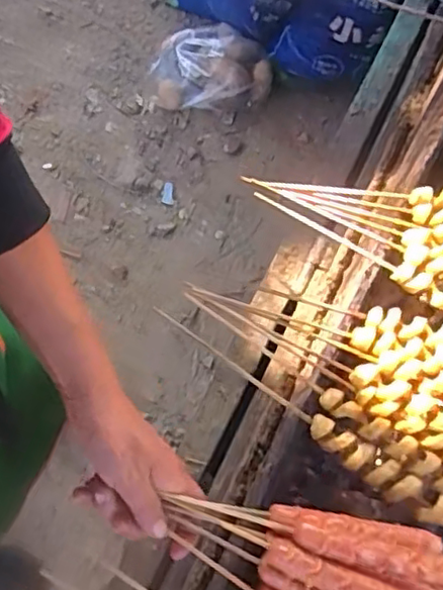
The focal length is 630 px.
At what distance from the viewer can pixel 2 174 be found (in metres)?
0.408

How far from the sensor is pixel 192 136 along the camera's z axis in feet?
4.584

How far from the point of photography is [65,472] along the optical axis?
1.221 m

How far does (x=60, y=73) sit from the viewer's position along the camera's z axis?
1.385 m

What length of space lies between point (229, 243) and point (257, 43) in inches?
16.99

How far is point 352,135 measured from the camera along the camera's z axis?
0.880 m

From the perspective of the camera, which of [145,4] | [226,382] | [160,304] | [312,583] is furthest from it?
[145,4]

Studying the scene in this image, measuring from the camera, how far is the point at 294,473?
57.8 cm

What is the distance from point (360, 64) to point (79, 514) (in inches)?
40.35

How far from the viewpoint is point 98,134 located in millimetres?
1374

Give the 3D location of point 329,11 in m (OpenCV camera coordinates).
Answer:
(0.197, -0.518, 1.124)

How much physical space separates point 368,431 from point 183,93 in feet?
3.421

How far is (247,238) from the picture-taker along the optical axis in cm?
135.0

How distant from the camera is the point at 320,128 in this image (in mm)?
1419

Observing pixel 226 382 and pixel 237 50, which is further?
pixel 237 50

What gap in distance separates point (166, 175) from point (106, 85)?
254 mm

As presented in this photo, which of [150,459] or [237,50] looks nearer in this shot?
[150,459]

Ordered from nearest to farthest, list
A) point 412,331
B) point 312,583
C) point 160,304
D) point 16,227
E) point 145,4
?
1. point 16,227
2. point 312,583
3. point 412,331
4. point 160,304
5. point 145,4

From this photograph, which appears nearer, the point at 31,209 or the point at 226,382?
the point at 31,209

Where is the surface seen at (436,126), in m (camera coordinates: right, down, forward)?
(0.207, -0.163, 0.613)

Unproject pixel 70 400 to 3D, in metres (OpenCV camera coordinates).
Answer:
(-0.107, 0.074, 0.452)

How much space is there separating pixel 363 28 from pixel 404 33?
8.97 inches

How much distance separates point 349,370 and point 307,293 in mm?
298
